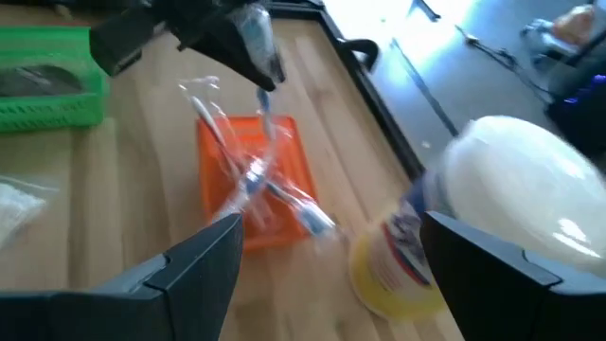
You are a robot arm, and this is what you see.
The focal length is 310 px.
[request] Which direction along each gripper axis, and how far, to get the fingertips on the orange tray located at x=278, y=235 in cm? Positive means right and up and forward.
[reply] [-4.0, -10.6, +15.7]
